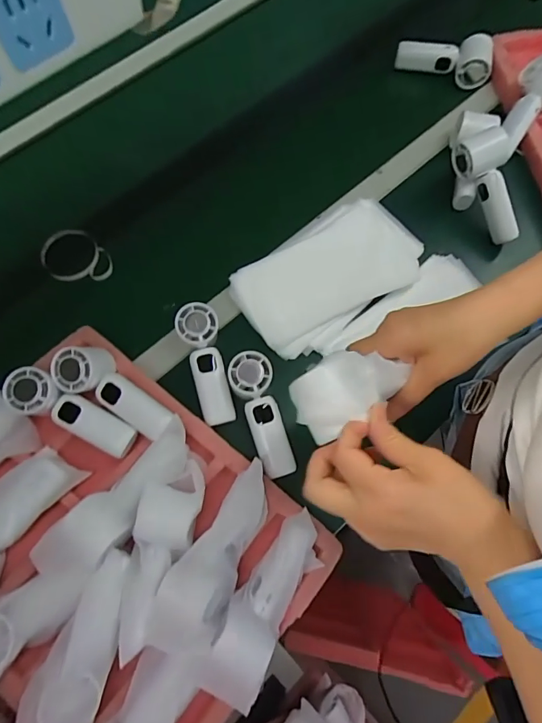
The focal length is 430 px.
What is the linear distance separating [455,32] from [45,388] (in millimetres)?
1059

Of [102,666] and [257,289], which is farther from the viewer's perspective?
[257,289]

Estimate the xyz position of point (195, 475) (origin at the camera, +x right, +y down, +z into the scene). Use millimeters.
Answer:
(-83, 126, 468)

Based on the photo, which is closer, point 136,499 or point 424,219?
point 136,499

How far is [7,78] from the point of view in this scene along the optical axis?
0.206 meters

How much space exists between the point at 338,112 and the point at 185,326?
0.477 m

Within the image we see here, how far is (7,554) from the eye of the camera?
0.461 metres

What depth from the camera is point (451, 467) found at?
291 millimetres

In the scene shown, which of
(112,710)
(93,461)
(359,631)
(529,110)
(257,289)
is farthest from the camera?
(359,631)

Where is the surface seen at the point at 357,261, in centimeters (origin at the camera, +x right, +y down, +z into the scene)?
(12.5, -14.5, 63.2)

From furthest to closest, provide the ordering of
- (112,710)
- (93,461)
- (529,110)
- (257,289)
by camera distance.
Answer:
(529,110)
(257,289)
(93,461)
(112,710)

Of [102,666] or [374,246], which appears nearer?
[102,666]

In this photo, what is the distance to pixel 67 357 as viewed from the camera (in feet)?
1.623

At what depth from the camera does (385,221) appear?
642 mm

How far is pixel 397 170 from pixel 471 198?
0.128 meters

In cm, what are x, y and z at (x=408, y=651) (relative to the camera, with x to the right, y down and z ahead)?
(26.3, 55.7, 81.3)

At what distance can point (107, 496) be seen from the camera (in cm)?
45.4

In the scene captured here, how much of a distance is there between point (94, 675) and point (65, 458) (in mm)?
229

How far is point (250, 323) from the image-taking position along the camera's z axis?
1.997 feet

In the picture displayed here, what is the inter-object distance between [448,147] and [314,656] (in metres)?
0.897

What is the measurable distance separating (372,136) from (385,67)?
125 mm

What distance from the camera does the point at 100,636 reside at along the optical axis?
0.425 meters

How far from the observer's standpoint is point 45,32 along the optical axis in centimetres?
20.4
